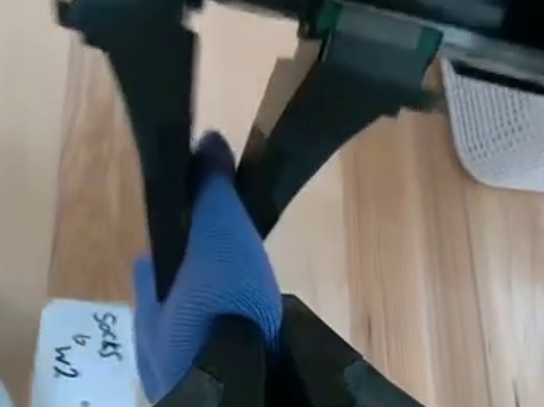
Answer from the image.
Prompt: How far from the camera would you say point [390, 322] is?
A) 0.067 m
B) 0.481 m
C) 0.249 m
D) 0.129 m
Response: C

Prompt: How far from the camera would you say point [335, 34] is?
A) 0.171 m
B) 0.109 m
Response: B

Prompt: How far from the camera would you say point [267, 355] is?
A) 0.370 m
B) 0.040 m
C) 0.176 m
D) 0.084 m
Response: D

